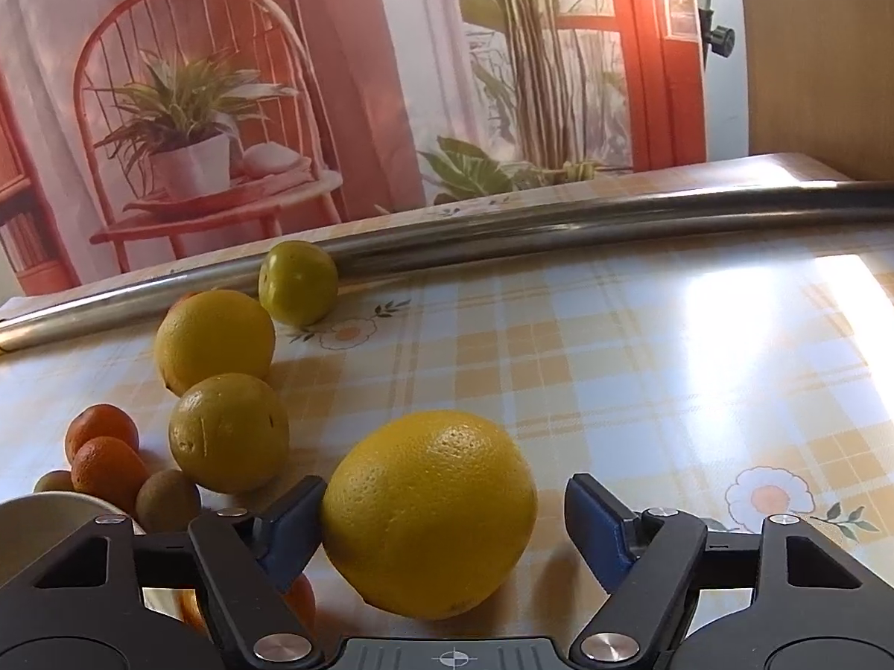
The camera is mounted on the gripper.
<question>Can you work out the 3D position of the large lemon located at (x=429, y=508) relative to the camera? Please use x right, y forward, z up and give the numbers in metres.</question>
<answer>(-0.004, 0.111, -0.031)</answer>
